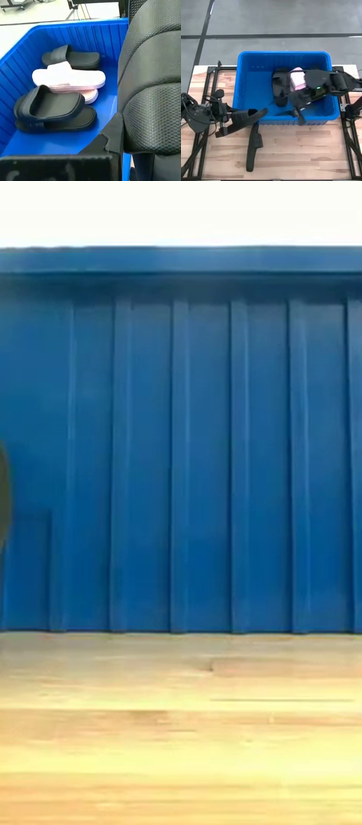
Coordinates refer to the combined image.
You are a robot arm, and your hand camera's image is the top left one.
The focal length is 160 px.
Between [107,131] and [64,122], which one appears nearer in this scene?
[107,131]

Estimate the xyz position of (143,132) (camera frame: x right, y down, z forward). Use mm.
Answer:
(23, 18, 67)

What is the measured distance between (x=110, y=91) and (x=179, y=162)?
55.6 centimetres

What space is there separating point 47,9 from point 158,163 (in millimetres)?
4038

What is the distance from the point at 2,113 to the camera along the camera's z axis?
1.750 ft

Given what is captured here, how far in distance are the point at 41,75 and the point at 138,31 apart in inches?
20.19

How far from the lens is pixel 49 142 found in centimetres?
52.1

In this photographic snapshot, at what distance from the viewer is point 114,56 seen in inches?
24.82

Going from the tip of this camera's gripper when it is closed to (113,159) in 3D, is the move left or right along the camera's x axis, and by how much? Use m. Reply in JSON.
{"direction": "left", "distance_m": 0.019}

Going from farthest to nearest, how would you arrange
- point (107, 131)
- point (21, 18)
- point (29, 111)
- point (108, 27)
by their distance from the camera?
point (21, 18) > point (108, 27) > point (29, 111) > point (107, 131)

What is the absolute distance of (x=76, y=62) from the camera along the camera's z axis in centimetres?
61.4

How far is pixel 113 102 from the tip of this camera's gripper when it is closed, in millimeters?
452

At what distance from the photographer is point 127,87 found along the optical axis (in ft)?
0.29

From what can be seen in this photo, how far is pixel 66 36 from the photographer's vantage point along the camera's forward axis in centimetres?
63.1

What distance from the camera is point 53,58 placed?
62.6cm

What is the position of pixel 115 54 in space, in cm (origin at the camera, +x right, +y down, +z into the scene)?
(9.7, -13.9, 62.3)

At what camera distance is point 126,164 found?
9.50 inches

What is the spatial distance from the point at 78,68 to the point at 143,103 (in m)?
0.55

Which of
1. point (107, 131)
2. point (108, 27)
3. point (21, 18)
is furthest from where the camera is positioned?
point (21, 18)

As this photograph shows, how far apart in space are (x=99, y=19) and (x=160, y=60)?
0.53 meters

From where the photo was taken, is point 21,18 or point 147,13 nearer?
point 147,13

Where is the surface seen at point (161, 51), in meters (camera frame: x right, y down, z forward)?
(0.035, -0.020, 0.077)

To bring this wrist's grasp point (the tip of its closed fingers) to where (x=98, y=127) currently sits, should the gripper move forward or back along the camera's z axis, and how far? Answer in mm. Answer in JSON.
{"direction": "forward", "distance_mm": 401}

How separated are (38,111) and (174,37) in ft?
1.48

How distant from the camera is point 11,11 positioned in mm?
3947

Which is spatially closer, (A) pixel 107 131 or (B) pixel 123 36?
(A) pixel 107 131

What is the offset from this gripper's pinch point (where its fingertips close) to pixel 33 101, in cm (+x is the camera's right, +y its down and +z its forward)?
(-18.1, 1.0, 37.1)
